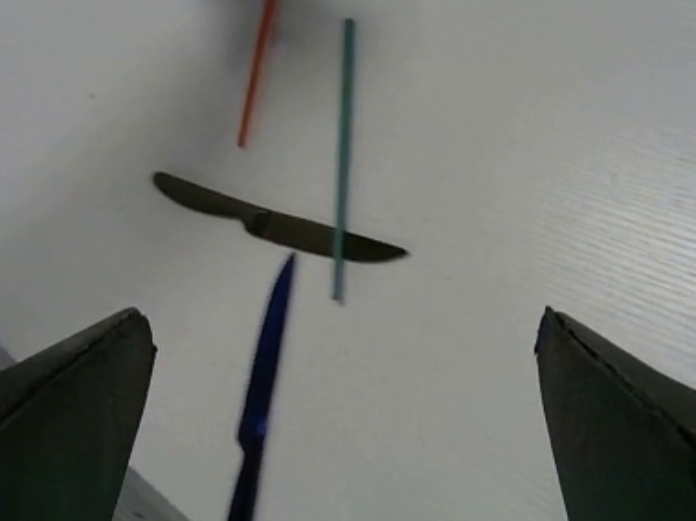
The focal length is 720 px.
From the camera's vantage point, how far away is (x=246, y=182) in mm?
481

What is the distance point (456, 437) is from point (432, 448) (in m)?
0.014

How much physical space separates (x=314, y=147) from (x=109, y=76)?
0.756 feet

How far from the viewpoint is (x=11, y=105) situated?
0.652 metres

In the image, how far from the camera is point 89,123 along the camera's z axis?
0.586 metres

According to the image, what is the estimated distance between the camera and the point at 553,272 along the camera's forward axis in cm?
35.9

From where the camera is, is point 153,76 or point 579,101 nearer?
point 579,101

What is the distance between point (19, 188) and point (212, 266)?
0.240m

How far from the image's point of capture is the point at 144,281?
505 millimetres

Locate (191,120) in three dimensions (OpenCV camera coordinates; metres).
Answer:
(-0.113, -0.102, 0.525)

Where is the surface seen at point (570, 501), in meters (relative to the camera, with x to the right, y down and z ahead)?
(0.039, 0.043, 0.126)

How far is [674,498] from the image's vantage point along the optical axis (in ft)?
0.271

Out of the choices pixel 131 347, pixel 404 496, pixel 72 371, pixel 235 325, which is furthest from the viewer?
pixel 235 325

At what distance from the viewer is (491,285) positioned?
14.74 inches

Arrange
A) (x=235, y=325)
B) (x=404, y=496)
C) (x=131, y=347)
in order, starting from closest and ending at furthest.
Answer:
(x=131, y=347)
(x=404, y=496)
(x=235, y=325)

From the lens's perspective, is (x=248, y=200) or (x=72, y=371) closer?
(x=72, y=371)

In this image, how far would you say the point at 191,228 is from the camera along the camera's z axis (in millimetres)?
496

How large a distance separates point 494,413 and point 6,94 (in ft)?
1.777

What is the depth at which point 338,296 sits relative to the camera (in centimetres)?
41.9

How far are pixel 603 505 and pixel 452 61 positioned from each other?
0.351 metres

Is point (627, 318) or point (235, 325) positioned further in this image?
point (235, 325)

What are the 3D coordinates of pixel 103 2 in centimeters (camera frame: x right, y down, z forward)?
(-21.1, -22.3, 62.1)

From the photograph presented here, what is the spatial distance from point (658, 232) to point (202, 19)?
37.5 centimetres
